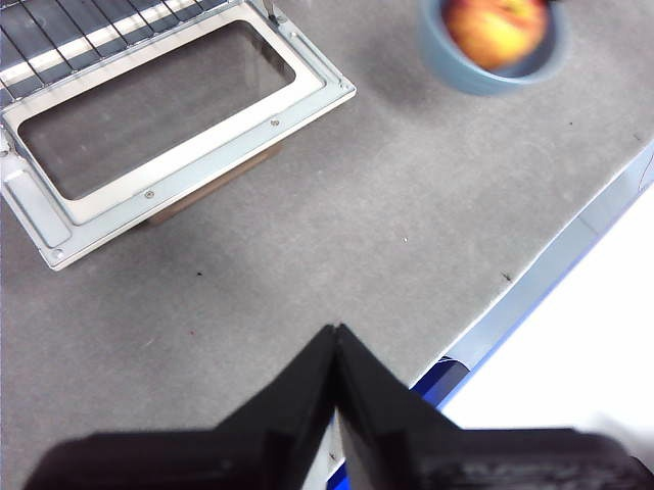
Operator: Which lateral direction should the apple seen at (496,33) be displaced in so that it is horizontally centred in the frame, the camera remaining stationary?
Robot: Left.
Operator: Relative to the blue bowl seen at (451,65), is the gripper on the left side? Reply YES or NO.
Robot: YES.
